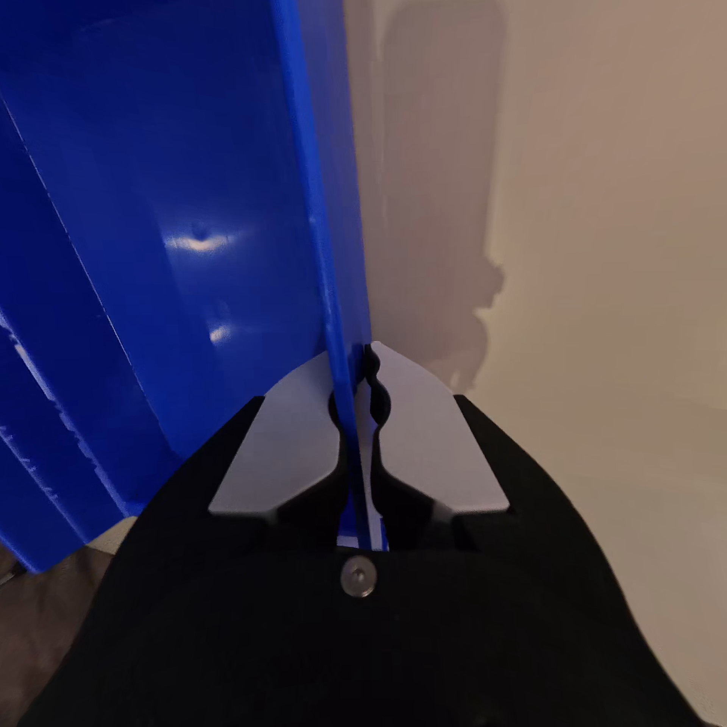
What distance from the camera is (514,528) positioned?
2.40 inches

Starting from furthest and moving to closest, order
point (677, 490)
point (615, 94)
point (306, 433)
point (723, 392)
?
point (677, 490) > point (723, 392) > point (615, 94) > point (306, 433)

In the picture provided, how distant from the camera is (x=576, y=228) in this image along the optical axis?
14.0 cm

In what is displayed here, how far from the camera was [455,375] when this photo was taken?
0.18 meters

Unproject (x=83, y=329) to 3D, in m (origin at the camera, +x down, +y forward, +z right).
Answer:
(-0.021, 0.195, -0.179)

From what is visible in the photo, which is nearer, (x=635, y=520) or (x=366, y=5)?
(x=366, y=5)

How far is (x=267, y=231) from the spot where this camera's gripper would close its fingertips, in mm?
83

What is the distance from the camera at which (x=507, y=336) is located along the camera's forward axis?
0.548 feet

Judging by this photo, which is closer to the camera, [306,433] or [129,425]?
[306,433]

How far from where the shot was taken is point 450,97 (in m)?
0.13

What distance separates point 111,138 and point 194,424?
18.2cm

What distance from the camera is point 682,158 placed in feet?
0.40

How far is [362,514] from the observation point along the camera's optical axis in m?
0.11

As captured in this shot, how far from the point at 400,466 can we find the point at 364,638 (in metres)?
0.03

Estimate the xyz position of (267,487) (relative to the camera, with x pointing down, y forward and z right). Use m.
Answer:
(0.028, 0.069, -0.022)

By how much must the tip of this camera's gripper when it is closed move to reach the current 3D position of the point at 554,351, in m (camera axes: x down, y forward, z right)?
(-0.001, 0.021, 0.105)

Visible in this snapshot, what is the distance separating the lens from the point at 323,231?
0.235ft

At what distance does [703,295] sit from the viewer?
142mm

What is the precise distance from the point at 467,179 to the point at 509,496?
0.437 ft

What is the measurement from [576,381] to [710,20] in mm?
144

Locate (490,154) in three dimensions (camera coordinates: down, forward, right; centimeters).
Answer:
(-9.0, 13.2, 5.5)

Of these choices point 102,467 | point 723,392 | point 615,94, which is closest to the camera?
point 615,94

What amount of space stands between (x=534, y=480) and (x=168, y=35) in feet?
0.72

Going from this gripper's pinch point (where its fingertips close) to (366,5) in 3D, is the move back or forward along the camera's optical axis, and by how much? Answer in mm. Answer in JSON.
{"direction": "back", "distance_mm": 26}

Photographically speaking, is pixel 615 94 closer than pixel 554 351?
Yes

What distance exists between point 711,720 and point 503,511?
50.6 centimetres

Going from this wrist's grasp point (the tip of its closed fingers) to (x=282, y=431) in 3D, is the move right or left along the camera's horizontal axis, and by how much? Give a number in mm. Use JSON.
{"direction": "left", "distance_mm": 21}
